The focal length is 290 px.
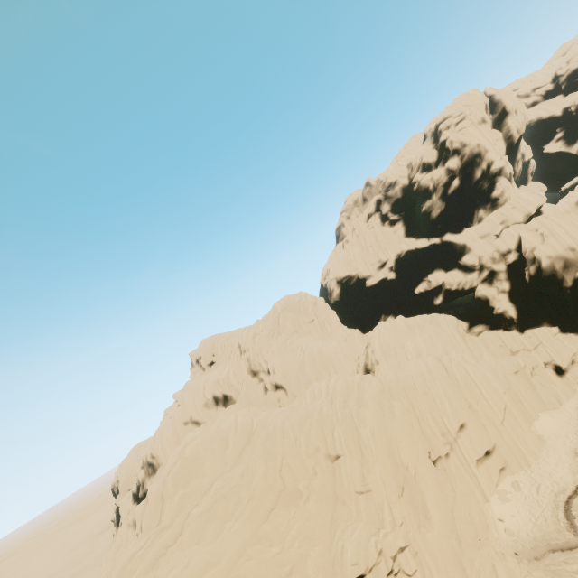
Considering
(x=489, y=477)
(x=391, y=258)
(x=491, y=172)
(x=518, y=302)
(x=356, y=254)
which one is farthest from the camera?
(x=356, y=254)

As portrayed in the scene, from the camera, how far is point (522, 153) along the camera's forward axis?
46.6 m

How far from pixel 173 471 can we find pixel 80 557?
8377 cm

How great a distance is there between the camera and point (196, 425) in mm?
40094

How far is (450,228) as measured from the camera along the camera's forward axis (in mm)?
42906

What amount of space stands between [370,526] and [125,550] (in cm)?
2267

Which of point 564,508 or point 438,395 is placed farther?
point 438,395

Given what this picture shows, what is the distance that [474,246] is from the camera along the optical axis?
130ft

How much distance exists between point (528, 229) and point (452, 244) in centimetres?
872

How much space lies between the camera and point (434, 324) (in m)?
39.9

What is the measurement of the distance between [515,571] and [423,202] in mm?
41773

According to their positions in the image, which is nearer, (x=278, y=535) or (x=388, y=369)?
(x=278, y=535)

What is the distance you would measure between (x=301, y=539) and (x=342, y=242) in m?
53.0

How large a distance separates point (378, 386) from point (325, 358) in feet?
32.8

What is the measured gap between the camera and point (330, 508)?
20.5 metres

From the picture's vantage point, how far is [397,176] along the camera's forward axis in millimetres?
51719

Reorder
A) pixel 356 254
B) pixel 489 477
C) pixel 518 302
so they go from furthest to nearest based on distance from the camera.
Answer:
pixel 356 254, pixel 518 302, pixel 489 477

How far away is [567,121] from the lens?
48.6 m

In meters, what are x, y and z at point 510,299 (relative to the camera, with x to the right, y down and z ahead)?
(27.67, 1.30, 36.06)

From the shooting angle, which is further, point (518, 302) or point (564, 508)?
point (518, 302)

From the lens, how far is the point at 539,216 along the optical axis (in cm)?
3556

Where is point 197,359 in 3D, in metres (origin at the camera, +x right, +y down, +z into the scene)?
(-17.81, 13.78, 56.16)

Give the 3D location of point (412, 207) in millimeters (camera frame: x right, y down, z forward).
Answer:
(21555, -14291, 50531)
